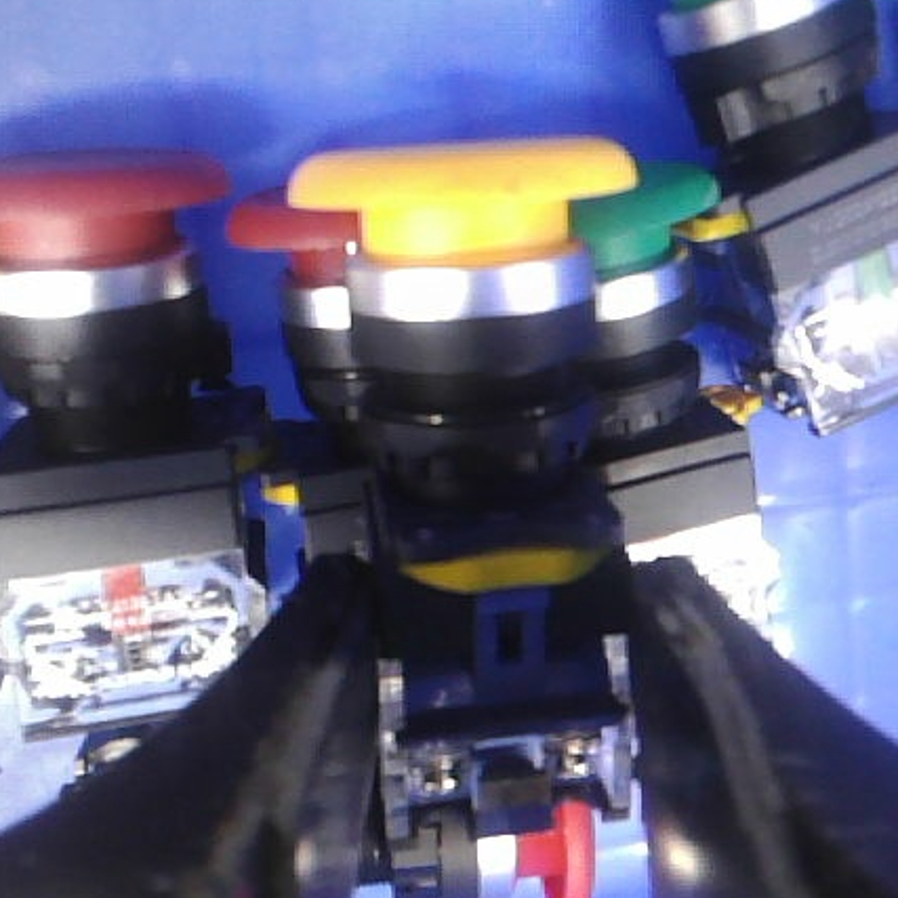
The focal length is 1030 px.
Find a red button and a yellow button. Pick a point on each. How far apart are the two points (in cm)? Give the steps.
Red button: pixel (70, 209), depth ≈ 11.7 cm
Yellow button: pixel (463, 202), depth ≈ 10.5 cm
Offset across the image ≈ 4.4 cm
Depth offset = 11.7 - 10.5 = 1.2 cm
Distance = sqrt(offset across the image^2 + depth offset^2) = sqrt(4.4^2 + 1.2^2) = 4.6 cm
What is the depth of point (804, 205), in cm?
13.6
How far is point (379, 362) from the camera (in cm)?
11.2
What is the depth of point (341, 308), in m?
0.125
